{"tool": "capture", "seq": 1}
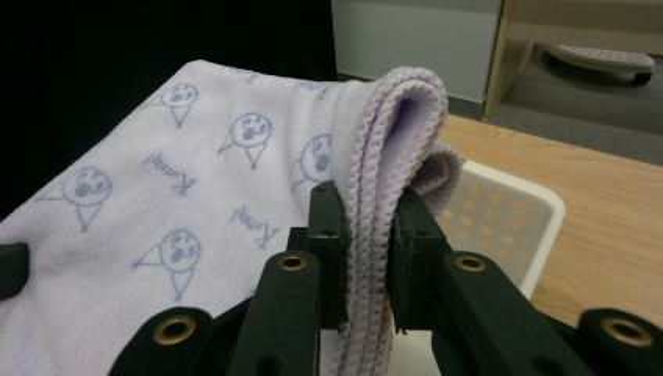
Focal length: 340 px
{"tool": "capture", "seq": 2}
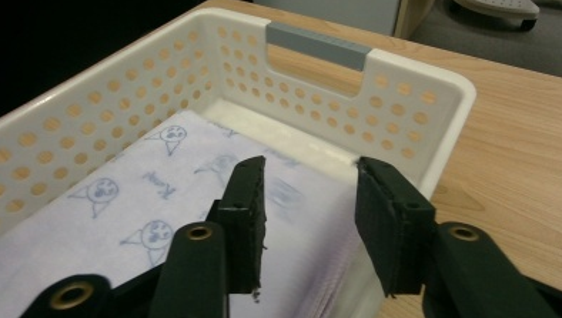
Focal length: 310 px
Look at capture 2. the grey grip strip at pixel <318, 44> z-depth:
8.0 inches
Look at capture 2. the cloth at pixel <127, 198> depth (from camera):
7.6 inches
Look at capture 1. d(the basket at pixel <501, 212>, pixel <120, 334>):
8.6 inches
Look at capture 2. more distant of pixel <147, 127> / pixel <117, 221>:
pixel <147, 127>
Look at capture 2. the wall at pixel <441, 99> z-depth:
6.8 inches
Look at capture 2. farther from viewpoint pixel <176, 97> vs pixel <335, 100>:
pixel <176, 97>
